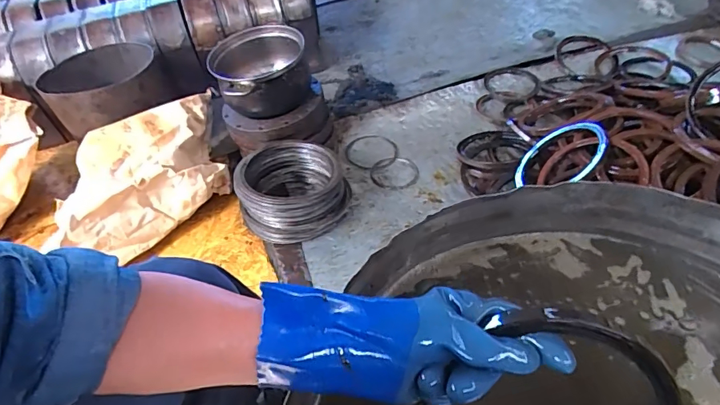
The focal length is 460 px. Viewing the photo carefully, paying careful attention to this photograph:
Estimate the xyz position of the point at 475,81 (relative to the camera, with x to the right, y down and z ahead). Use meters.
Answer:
(0.345, -0.361, 1.361)

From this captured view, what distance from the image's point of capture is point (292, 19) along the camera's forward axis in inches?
57.08

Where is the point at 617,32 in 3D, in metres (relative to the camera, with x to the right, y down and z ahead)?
(0.967, -0.640, 1.710)

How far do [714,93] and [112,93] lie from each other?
1.328 meters

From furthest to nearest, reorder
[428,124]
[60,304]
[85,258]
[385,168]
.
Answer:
[428,124]
[385,168]
[85,258]
[60,304]

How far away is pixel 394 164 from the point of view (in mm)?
1150

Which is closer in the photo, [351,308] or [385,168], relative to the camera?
[351,308]

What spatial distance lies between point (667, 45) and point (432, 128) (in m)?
0.872

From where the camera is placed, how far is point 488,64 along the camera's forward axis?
1.537 m

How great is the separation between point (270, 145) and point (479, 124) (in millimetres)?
575

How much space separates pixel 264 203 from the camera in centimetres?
89.8

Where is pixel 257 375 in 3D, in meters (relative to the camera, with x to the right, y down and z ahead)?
(-0.075, 0.126, 0.333)

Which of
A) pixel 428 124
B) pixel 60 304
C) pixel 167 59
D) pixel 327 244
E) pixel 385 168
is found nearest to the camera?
pixel 60 304

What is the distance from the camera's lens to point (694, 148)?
849 millimetres

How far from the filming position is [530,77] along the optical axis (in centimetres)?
137.8

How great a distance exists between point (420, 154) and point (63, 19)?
52.53 inches

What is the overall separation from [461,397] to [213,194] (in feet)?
2.991

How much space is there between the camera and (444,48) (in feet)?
5.671

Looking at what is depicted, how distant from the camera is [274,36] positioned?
116.1 cm

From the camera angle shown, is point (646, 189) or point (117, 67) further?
point (117, 67)

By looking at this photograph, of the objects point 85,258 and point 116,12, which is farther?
point 116,12

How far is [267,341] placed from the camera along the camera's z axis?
1.062ft

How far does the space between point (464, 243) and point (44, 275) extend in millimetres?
450
